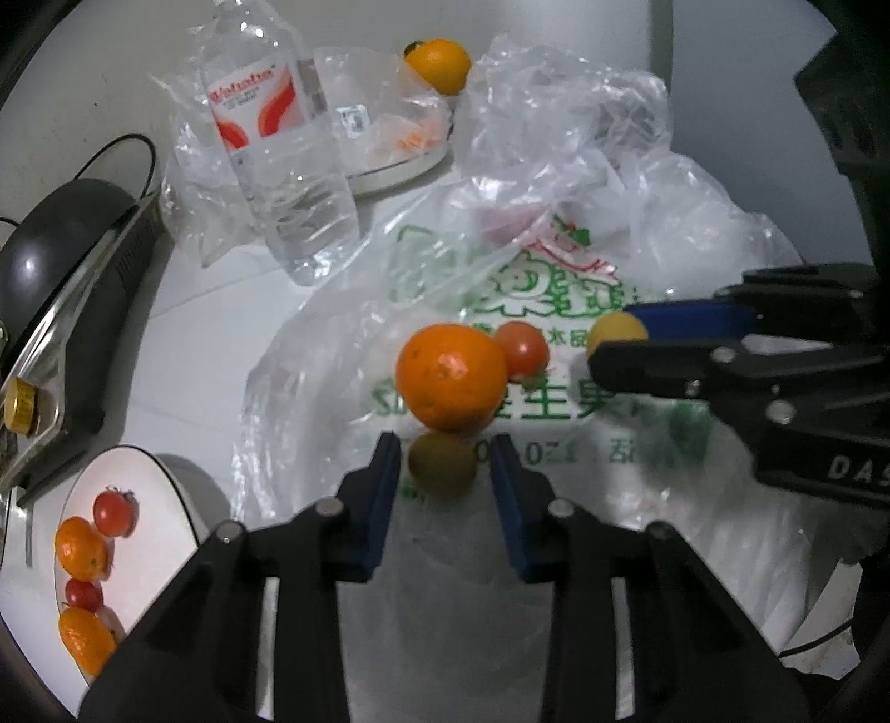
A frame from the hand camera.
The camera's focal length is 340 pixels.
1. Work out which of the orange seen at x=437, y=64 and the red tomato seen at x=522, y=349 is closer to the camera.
the red tomato
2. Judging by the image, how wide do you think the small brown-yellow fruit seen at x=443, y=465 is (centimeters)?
approximately 2.5 centimeters
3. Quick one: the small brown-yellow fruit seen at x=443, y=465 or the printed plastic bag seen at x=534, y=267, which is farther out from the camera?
the printed plastic bag
